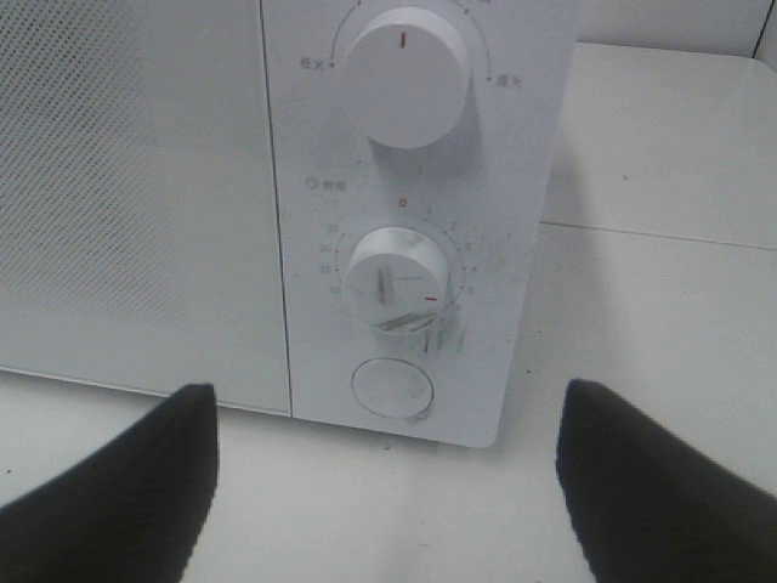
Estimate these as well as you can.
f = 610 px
What side-to-side motion aligns the claw with the round button @ (392, 390)?
Answer: 0.4 cm right.
Estimate the distance between the camera and the round button @ (392, 390).
Answer: ~26.0 cm.
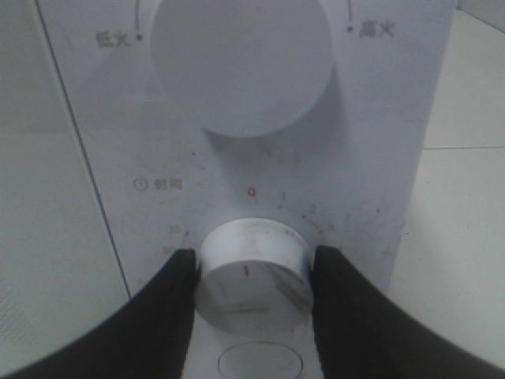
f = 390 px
Estimate the distance between the camera and the timer knob @ (251, 284).
Answer: ~11.1 cm.
